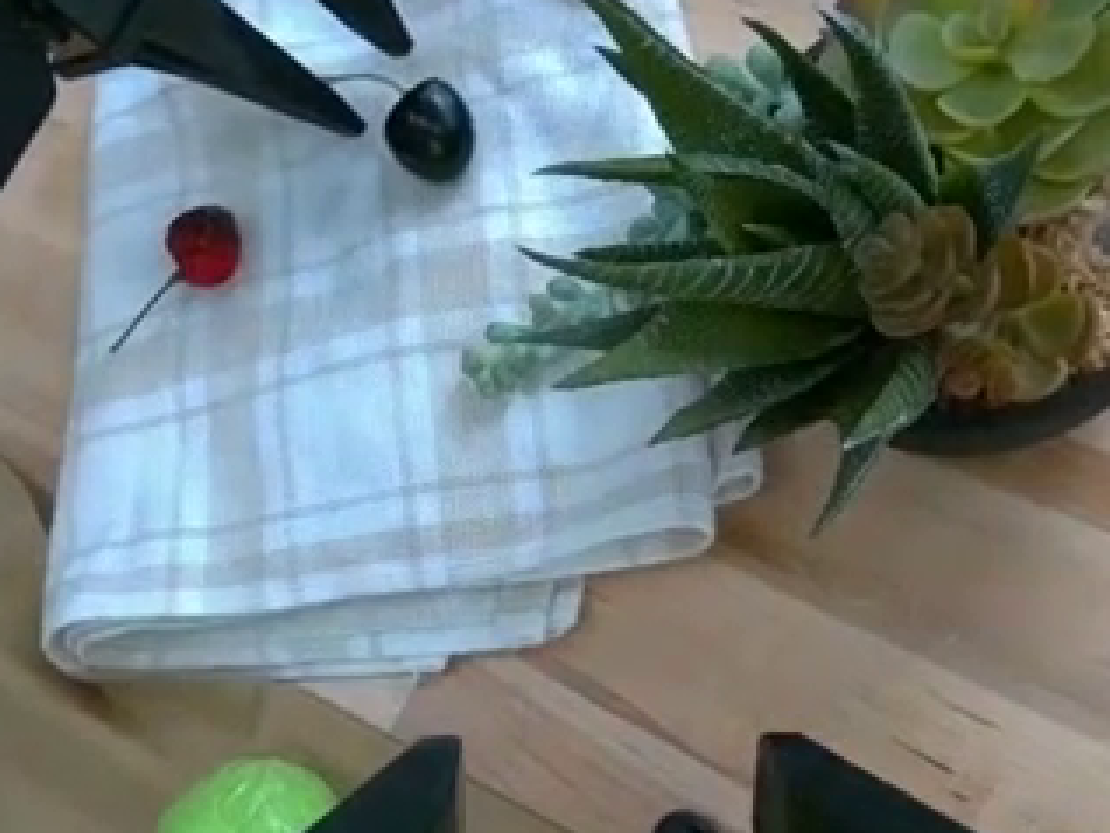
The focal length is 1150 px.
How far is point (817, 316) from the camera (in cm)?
20.5
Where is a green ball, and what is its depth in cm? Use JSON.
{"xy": [257, 799], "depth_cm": 28.2}
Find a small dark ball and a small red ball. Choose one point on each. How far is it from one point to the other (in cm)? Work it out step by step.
Small dark ball: at (428, 127), depth ≈ 30.8 cm
Small red ball: at (201, 232), depth ≈ 33.7 cm
Gap in the image plane ≈ 7.2 cm
Depth gap = 33.7 − 30.8 = 2.9 cm
Total distance = √(gap in the image plane² + depth gap²) = √(7.2² + 2.9²) = 7.8 cm
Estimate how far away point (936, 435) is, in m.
0.235
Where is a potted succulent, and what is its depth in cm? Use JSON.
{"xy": [926, 257], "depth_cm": 18.4}
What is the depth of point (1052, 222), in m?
0.217
